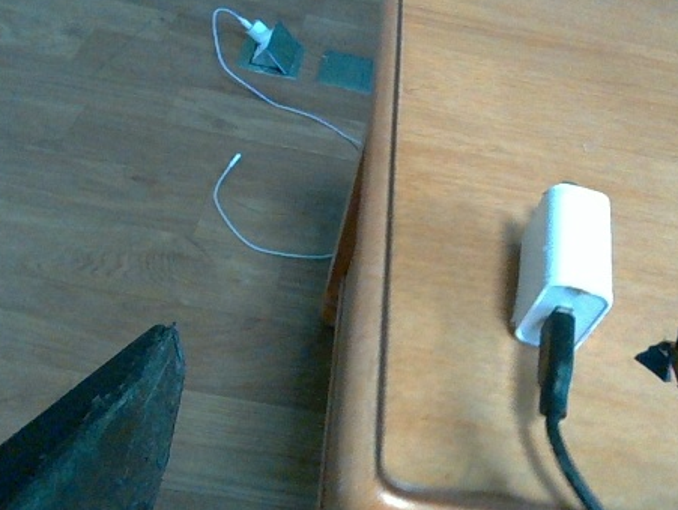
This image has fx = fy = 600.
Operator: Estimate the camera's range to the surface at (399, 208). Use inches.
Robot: 9.7 inches
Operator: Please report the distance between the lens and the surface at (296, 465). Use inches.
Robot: 27.3 inches
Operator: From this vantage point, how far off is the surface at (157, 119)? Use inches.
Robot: 39.6 inches
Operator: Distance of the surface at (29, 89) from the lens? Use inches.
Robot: 39.4 inches
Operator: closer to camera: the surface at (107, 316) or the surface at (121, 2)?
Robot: the surface at (107, 316)
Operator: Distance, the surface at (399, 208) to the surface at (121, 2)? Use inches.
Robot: 46.0 inches
